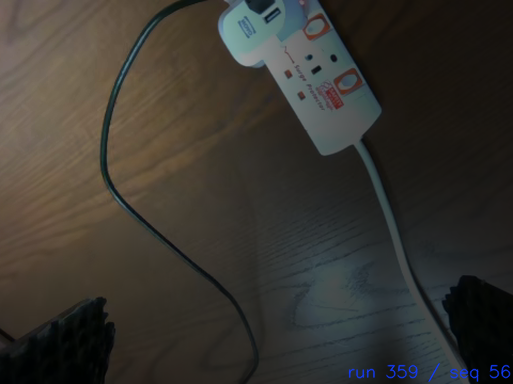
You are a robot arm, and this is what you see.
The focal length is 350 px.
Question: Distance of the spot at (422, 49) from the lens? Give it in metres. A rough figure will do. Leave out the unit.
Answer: 0.29

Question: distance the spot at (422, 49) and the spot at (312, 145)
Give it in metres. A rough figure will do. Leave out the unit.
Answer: 0.13

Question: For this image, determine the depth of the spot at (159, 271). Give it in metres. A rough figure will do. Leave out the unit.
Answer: 0.43

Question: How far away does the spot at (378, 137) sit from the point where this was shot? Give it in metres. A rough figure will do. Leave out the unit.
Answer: 0.32

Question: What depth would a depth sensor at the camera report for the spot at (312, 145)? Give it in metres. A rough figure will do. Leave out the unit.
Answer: 0.34

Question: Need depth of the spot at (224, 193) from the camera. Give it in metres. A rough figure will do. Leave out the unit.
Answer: 0.38

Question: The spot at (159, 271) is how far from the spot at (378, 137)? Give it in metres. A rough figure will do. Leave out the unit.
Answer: 0.30

